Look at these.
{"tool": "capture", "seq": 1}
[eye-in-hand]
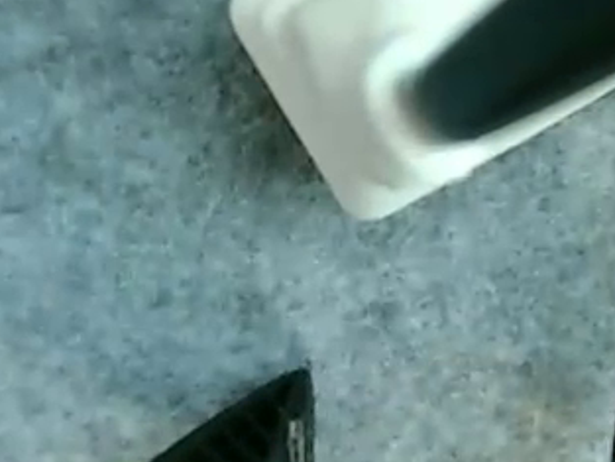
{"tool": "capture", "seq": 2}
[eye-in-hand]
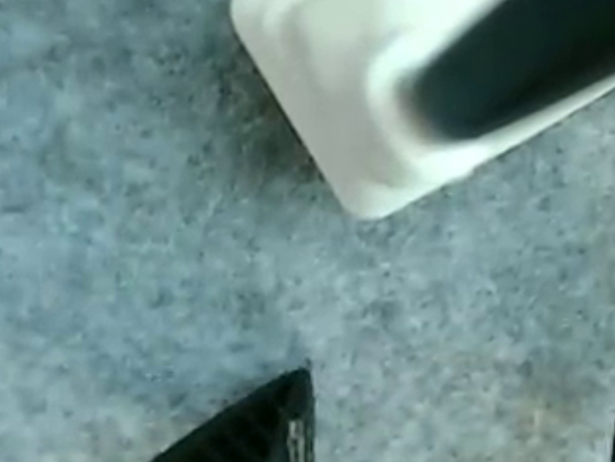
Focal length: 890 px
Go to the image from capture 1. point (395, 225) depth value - 0.118 meters
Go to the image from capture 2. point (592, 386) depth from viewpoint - 0.127 meters
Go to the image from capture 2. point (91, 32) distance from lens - 0.108 meters
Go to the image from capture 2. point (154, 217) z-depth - 0.113 meters
